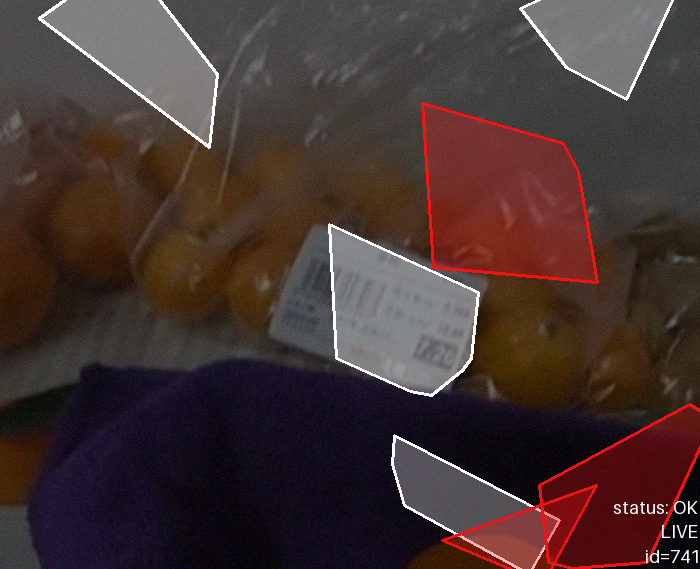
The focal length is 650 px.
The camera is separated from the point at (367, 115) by 20.8 centimetres.
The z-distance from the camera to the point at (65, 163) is 21.7 centimetres.
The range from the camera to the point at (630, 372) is 18.6 centimetres.
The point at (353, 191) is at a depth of 20.3 centimetres.
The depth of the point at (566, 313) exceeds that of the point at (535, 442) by 4.0 centimetres.
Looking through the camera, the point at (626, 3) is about 20.0 centimetres away.
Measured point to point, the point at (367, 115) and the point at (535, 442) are 11.9 centimetres apart.
